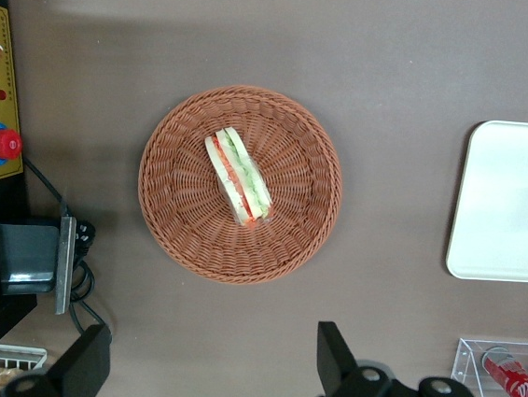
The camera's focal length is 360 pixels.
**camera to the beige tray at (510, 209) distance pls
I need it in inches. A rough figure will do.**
23 inches, roughly.

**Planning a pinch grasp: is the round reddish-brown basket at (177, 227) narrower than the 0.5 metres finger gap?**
yes

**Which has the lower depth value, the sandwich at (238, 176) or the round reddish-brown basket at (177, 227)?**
Looks like the sandwich.

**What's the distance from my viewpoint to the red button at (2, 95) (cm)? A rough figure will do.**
Close to 50 centimetres.

